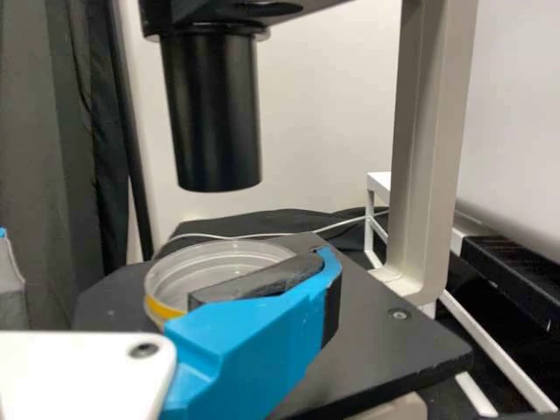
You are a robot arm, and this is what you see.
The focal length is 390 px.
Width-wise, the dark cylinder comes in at 0.041 meters.
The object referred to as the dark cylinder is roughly 0.068 meters long.
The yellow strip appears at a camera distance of 0.197 meters.
